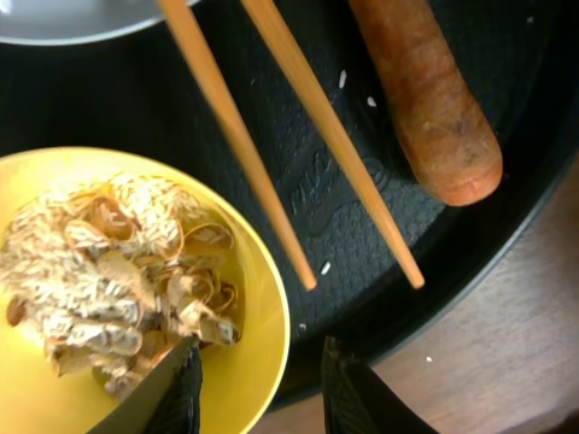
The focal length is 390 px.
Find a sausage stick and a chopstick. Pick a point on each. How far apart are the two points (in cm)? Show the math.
Sausage stick: at (448, 140), depth ≈ 13.5 cm
Chopstick: at (182, 23), depth ≈ 12.3 cm
Gap across the image ≈ 9.6 cm
Depth gap = 13.5 - 12.3 = 1.2 cm
Distance = sqrt(gap across the image^2 + depth gap^2) = sqrt(9.6^2 + 1.2^2) = 9.7 cm
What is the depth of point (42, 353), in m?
0.15
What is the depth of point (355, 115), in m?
0.15
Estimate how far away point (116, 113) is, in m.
0.14
